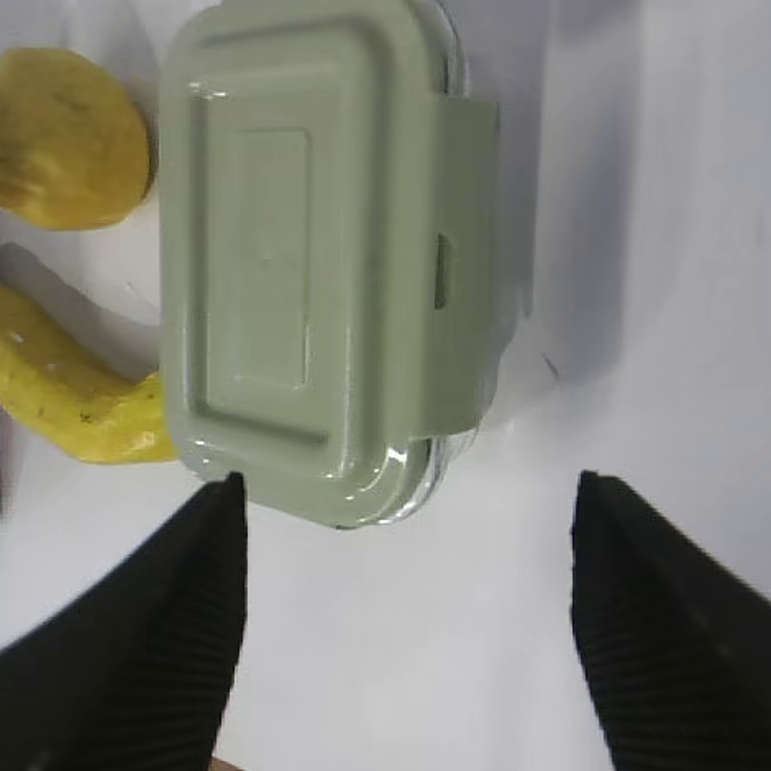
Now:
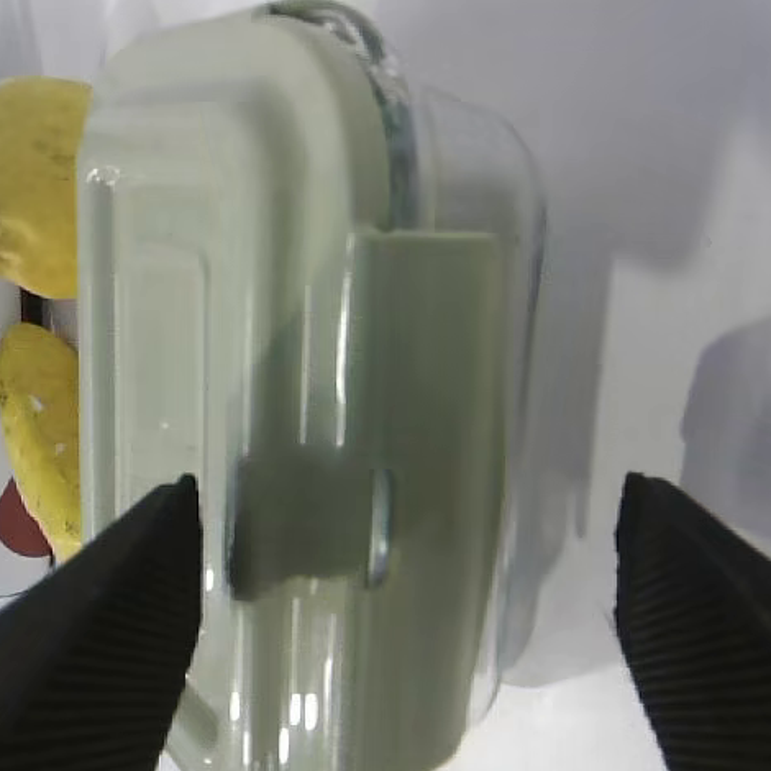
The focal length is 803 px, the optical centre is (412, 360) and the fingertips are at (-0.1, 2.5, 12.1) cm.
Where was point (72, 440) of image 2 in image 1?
[61, 360]
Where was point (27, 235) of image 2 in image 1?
[50, 170]
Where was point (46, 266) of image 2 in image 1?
[64, 197]
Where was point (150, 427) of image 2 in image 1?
[250, 262]
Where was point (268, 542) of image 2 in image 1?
[371, 294]
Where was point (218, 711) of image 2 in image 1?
[328, 429]
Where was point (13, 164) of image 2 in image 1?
[37, 112]
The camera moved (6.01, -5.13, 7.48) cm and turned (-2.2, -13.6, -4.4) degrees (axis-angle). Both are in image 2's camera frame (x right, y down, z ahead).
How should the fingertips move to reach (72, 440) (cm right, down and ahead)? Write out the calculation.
Match in image 1: (61, 360)
Lens distortion: small
Without the rotation = (61, 360) rotated by (2.2, 13.6, 4.4) degrees = (272, 312)
Shift in x = 272 - 72 = 200 px
Pixels from centre = 272 - 412 = -140 px
Depth = (focal length * move right - pixels from centre * move ahead) / shift = (803 * 6.01 - (-140) * 7.48) / 200 = (4826.03 - (-1047.2)) / 200 = 5873.23 / 200 = 29.4 cm
Right of the camera ~ -12.3 cm
Down from the camera ~ 2.9 cm
From the fingertips = (right, down, depth) - fingertips = (-12.3, 2.9, 29.4) - (-0.1, 2.5, 12.1) = (-12.2, 0.4, 17.3) cm
Between the fingers? no
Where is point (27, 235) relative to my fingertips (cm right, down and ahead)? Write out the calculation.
Match in image 1: (50, 170)
Lens distortion: small
Without the rotation = (50, 170) rotated by (2.2, 13.6, 4.4) degrees = (274, 133)
Shift in x = 274 - 27 = 247 px
Pixels from centre = 274 - 412 = -138 px
Depth = (focal length * move right - pixels from centre * move ahead) / shift = (803 * 6.01 - (-138) * 7.48) / 247 = (4826.03 - (-1032.24)) / 247 = 5858.27 / 247 = 23.7 cm
Right of the camera = (x - centre x) * depth / focal length = (27 - 412) * 23.7 / 803 = -11.4 cm
Down from the camera = (y - centre y) * depth / focal length = (235 - 360) * 23.7 / 803 = -3.7 cm
From the fingertips = (right, down, depth) - fingertips = (-11.4, -3.7, 23.7) - (-0.1, 2.5, 12.1) = (-11.3, -6.2, 11.6) cm
Between the fingers? no
